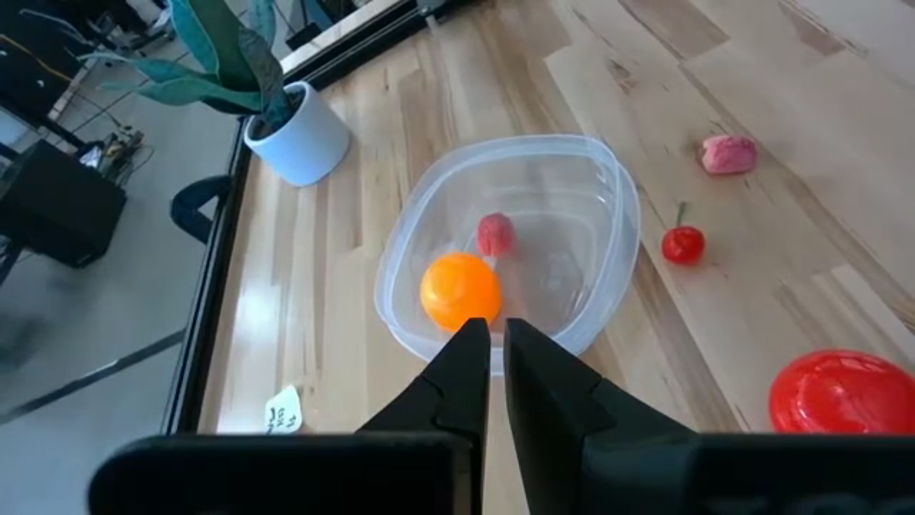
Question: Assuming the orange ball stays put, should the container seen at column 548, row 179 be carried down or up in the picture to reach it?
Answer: down

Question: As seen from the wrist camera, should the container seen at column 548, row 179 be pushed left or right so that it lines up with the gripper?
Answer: left

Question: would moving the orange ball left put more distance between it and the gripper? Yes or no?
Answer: yes

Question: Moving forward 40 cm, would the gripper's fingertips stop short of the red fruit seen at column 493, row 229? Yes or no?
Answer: no

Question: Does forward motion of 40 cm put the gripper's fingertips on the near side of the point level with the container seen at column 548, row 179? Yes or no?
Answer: no

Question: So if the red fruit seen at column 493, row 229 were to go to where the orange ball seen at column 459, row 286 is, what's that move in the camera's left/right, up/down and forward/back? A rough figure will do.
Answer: left: 3 cm, then down: 4 cm, then back: 5 cm

